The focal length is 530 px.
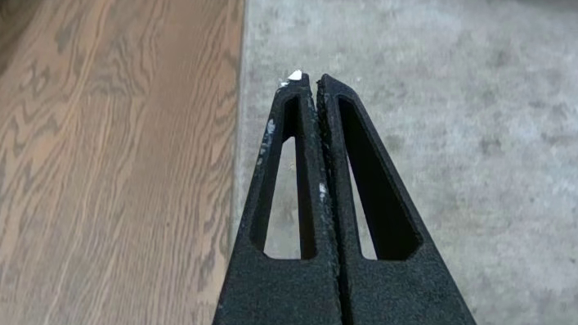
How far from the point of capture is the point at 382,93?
96.8 cm

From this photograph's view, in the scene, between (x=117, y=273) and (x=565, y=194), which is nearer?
(x=117, y=273)

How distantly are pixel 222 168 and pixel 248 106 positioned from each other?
0.136 m

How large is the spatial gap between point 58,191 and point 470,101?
71.8cm

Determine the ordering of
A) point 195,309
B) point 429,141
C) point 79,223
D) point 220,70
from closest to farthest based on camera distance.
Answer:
point 195,309 < point 79,223 < point 429,141 < point 220,70

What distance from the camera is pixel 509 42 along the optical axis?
3.436 feet

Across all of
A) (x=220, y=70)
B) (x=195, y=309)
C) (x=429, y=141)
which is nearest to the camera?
(x=195, y=309)

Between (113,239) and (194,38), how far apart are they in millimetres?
450

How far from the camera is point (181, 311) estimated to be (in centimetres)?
74.0

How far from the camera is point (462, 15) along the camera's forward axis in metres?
1.092

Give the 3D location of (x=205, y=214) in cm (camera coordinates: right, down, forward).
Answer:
(-12.9, 7.9, 82.6)

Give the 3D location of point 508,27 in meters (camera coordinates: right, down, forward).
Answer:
(0.442, -0.274, 1.073)

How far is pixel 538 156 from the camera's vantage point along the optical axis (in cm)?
88.9

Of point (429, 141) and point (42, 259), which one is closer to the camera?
point (42, 259)

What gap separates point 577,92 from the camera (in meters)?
0.972

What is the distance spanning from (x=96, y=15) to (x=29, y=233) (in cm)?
50.6

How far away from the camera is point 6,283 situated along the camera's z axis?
0.759 m

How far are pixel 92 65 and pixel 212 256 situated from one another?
1.543ft

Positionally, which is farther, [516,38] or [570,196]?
[516,38]

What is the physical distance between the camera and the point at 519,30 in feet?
3.499

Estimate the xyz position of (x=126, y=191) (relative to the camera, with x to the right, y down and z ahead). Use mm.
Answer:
(-260, 45, 847)

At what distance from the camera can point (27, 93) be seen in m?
0.959

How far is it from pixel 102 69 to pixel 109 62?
0.071 ft
